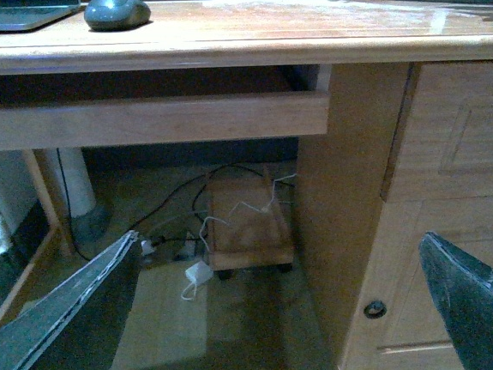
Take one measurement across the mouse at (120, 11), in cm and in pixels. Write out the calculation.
Real size ≈ 8.0 cm
Opposite edges: (84, 11), (150, 11)
Apparent size = 150 - 84 = 66 px
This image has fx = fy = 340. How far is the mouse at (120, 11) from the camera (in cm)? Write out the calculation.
Depth = focal length * real size / apparent size = 340 * 8.0 / 66 = 41.2 cm
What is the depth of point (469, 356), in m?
0.082
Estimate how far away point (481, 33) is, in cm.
35.7
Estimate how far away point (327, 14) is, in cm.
50.0
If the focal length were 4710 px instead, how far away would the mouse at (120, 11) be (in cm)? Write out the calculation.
Depth = focal length * real size / apparent size = 4710 * 8.0 / 66 = 570.9 cm
